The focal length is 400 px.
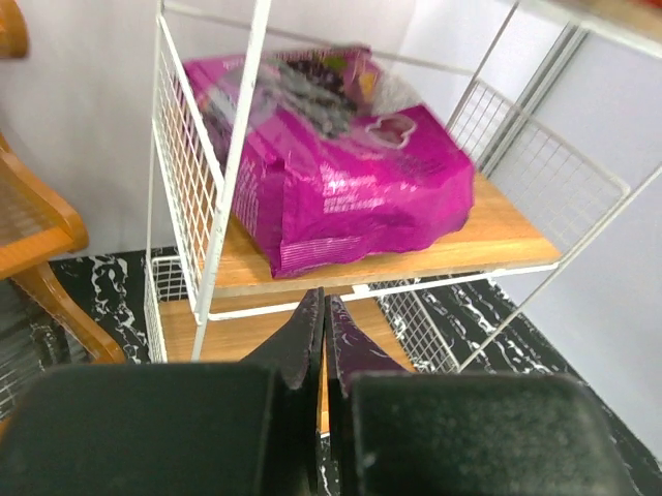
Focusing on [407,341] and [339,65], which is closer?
[339,65]

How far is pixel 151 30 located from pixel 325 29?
7.07 inches

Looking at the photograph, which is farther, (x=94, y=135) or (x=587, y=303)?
(x=587, y=303)

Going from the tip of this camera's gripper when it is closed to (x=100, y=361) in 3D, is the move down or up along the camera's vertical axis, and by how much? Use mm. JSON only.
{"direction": "down", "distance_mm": 89}

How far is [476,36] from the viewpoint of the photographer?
0.547 metres

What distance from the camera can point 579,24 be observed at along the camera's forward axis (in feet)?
0.535

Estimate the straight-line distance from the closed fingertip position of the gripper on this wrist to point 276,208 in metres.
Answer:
0.062

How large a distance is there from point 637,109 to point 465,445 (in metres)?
0.706

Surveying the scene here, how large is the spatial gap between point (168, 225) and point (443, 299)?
1.384 feet

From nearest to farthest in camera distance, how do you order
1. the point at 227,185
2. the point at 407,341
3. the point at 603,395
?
the point at 603,395 < the point at 227,185 < the point at 407,341

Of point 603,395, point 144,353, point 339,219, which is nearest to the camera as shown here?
point 603,395

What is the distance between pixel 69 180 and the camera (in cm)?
41.0

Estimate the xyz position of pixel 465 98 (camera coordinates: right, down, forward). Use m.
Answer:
(0.138, -0.158, 0.414)

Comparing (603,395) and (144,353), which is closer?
(603,395)

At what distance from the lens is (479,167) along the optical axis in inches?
29.96

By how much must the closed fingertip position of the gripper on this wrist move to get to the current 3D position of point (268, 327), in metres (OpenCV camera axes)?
(-0.075, 0.071, 0.335)

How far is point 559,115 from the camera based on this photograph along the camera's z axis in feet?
2.123

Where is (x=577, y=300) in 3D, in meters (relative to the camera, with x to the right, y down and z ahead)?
(0.403, 0.079, 0.657)

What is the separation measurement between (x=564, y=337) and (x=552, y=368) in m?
0.086

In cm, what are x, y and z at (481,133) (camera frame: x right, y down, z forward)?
(26.3, -20.9, 70.8)

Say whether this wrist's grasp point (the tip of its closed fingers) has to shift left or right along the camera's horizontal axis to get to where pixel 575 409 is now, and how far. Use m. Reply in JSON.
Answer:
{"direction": "right", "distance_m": 0.022}

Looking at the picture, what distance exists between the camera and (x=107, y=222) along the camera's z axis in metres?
0.466

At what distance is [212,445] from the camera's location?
39mm

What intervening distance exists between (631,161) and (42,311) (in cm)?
77.4

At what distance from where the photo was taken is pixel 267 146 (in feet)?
0.614

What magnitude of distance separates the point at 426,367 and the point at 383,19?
1.565ft

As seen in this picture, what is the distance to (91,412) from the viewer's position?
31 mm
